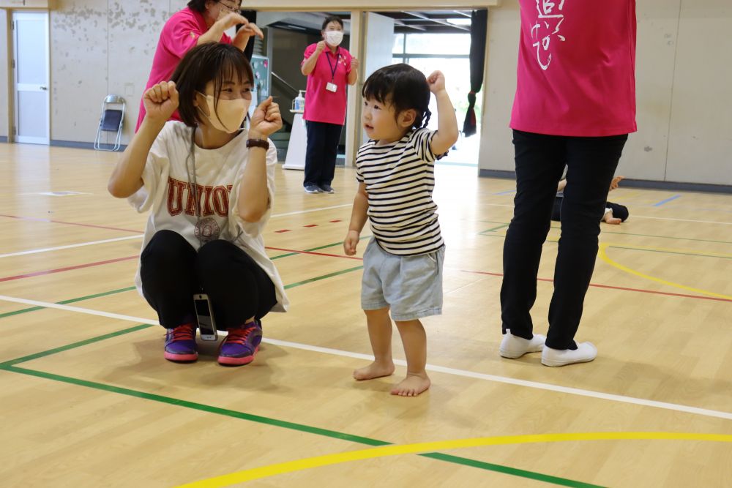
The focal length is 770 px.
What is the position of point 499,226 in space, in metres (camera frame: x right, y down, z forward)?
(0.88, -0.12, 5.04)

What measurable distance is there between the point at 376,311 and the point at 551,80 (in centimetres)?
76

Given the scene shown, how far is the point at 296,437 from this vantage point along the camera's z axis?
4.89 ft

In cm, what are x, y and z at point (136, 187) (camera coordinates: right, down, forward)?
(-58, -14, 196)

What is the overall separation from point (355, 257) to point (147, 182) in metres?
1.78

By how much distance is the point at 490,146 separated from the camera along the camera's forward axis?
400 inches

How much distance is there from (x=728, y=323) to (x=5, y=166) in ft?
23.8

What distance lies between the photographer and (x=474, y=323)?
249cm

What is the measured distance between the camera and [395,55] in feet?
46.3

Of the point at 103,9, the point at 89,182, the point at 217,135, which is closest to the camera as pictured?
the point at 217,135

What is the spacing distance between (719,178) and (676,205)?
217 cm

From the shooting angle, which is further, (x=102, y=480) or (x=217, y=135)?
(x=217, y=135)

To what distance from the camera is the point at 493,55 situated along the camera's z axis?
9906 millimetres

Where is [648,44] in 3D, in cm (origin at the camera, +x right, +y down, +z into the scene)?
(334, -236, 910)

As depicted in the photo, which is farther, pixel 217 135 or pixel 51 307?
pixel 51 307

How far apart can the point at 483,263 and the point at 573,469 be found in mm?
2248

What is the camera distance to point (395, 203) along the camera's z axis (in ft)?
5.90

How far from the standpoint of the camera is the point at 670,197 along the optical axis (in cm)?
817

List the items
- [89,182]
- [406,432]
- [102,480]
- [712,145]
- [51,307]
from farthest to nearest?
[712,145] > [89,182] > [51,307] > [406,432] > [102,480]

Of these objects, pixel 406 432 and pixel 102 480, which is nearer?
pixel 102 480

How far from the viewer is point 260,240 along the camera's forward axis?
2.13m

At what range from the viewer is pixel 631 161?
9398mm

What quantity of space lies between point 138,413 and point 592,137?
1.28 meters
